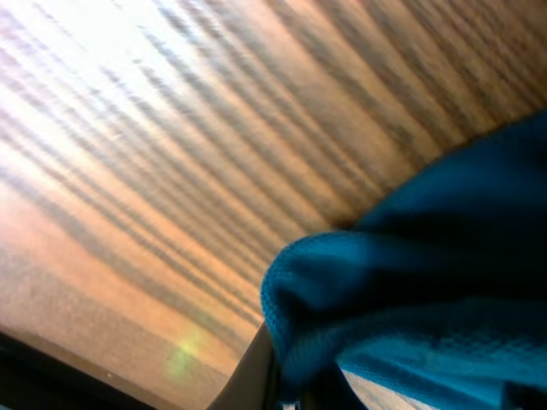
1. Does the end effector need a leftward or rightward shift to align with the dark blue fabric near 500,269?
Right, judging by the image.
